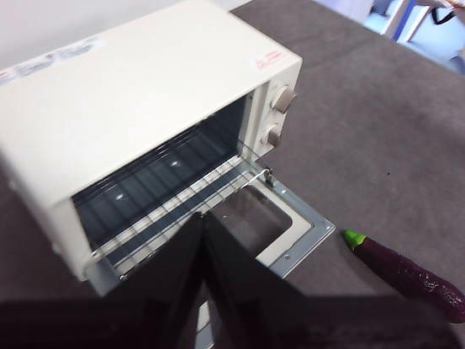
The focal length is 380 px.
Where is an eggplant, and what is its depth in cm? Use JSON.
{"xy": [415, 282], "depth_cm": 48.5}
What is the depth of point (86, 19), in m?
0.713
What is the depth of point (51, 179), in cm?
35.7
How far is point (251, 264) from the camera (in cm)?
9.1
